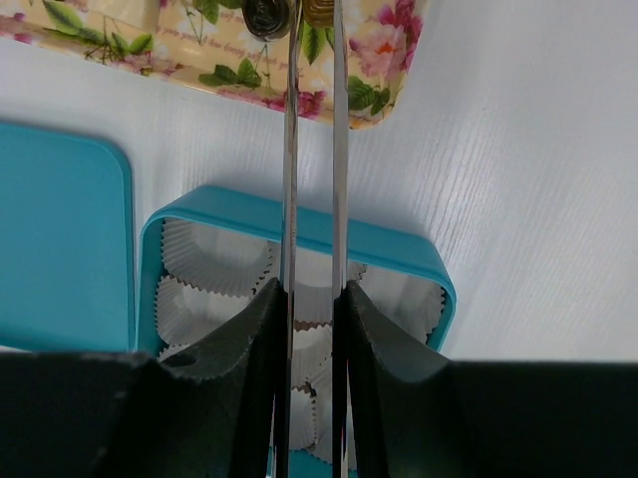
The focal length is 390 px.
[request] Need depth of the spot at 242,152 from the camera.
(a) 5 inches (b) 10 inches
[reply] (b) 10 inches
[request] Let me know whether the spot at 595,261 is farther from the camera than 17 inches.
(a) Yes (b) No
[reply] (b) No
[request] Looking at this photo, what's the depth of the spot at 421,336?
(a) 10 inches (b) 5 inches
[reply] (a) 10 inches
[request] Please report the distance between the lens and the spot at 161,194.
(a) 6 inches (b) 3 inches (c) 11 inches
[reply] (c) 11 inches
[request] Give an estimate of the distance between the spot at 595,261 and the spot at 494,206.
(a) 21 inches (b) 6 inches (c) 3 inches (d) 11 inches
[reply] (c) 3 inches
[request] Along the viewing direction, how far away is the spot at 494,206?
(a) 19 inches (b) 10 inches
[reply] (b) 10 inches
